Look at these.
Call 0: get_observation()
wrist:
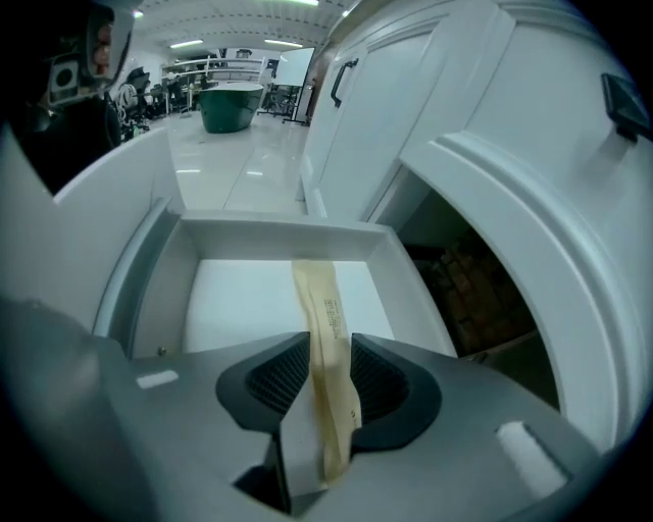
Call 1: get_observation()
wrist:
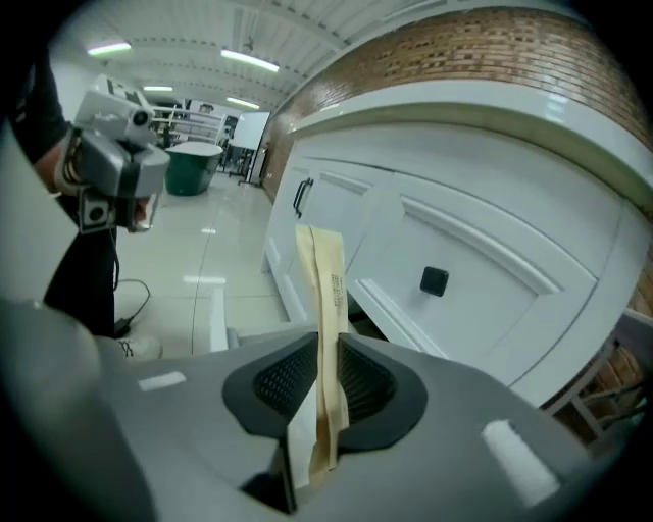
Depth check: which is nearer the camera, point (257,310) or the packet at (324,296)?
Checking point (257,310) against the packet at (324,296), the one with less depth is the packet at (324,296).
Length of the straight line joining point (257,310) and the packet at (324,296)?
The distance separating point (257,310) and the packet at (324,296) is roughly 25.4 inches.
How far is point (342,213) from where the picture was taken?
Looking through the camera, point (342,213) is about 12.5 inches away.
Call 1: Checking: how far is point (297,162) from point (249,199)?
In the real scene, point (297,162) and point (249,199) are separated by 71.7 inches, point to point.
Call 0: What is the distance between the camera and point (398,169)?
The camera depth at point (398,169) is 5.3 inches.
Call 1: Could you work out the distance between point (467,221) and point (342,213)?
Point (467,221) and point (342,213) sit about 9.0 inches from each other.
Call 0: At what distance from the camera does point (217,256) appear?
Point (217,256) lies at roughly 5.5 inches from the camera.
